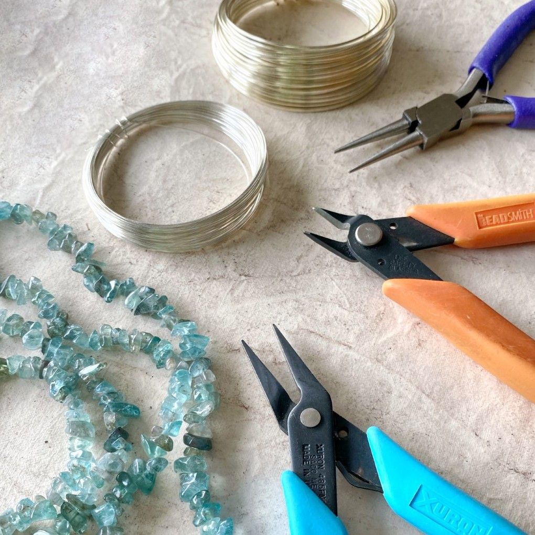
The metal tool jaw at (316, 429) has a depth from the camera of 27cm.
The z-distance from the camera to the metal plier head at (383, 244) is 30cm.
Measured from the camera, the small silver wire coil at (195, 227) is 30cm away.
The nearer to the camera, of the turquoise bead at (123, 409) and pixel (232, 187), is the turquoise bead at (123, 409).
